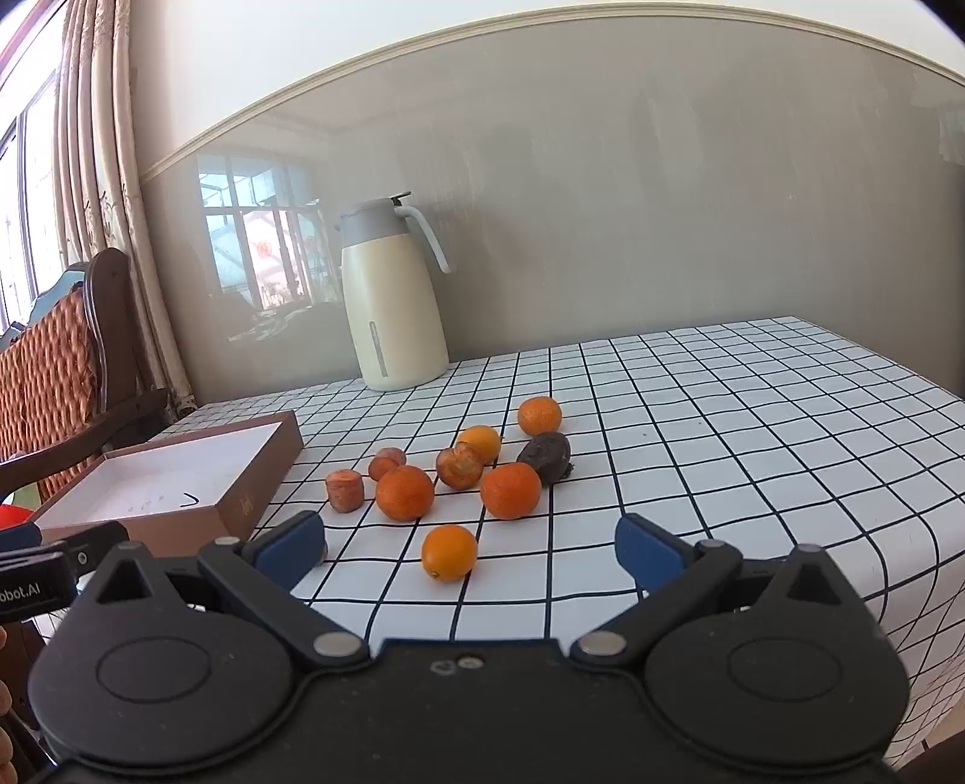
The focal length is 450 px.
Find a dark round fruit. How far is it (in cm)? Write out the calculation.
Position in the image: (547, 450)
Endpoints: (531, 439), (569, 474)
Size in pixels = sqrt((569 - 531)**2 + (474 - 439)**2) = 52 px
Real size ~ 3.8 cm
Distance from the camera = focal length * real size / size in pixels = 450 * 3.8 / 52 = 32.9 cm
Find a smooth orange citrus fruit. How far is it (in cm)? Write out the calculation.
Position in the image: (484, 439)
Endpoints: (468, 428), (498, 454)
Size in pixels = sqrt((498 - 468)**2 + (454 - 428)**2) = 40 px
Real size ~ 3.3 cm
Distance from the camera = focal length * real size / size in pixels = 450 * 3.3 / 40 = 37.1 cm
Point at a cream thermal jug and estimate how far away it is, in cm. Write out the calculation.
Position in the image: (390, 300)
Endpoints: (345, 301), (431, 285)
Size in pixels = sqrt((431 - 345)**2 + (301 - 285)**2) = 87 px
Real size ~ 12.6 cm
Distance from the camera = focal length * real size / size in pixels = 450 * 12.6 / 87 = 65.2 cm
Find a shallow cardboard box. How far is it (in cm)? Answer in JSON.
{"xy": [186, 491], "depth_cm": 43.0}
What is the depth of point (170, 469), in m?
0.49
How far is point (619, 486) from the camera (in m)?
0.30
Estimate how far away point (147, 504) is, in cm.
41.0
